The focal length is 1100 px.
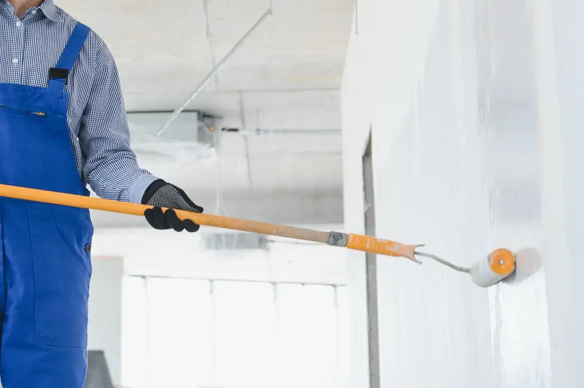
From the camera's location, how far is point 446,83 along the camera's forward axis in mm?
2501

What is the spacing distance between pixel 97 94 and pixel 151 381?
43.4 ft

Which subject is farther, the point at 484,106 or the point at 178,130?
the point at 178,130

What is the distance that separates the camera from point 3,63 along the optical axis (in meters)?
2.04

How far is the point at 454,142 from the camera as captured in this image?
240cm

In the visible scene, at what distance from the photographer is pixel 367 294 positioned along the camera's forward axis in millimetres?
5781

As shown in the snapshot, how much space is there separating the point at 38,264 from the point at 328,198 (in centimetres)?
884

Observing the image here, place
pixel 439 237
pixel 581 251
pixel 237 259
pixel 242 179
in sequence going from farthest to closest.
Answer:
pixel 237 259 > pixel 242 179 > pixel 439 237 > pixel 581 251

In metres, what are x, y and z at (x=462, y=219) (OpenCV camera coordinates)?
(0.36, 0.05, 2.29)

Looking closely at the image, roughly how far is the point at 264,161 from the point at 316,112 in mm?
1363

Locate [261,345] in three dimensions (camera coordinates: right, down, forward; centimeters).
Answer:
(-44, 220, 1606)

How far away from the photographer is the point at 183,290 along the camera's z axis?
1543 cm

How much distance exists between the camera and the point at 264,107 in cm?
812

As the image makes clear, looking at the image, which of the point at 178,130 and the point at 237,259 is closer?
the point at 178,130

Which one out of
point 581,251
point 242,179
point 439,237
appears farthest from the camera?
point 242,179

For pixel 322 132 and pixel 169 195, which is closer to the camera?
pixel 169 195

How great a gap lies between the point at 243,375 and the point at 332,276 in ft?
6.33

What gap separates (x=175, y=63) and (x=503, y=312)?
217 inches

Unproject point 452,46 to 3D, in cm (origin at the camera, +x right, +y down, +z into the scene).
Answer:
(35, -32, 239)

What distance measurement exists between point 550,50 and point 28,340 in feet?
3.27

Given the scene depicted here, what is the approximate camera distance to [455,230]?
94.2 inches

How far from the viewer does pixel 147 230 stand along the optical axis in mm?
11120

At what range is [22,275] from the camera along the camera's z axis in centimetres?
190
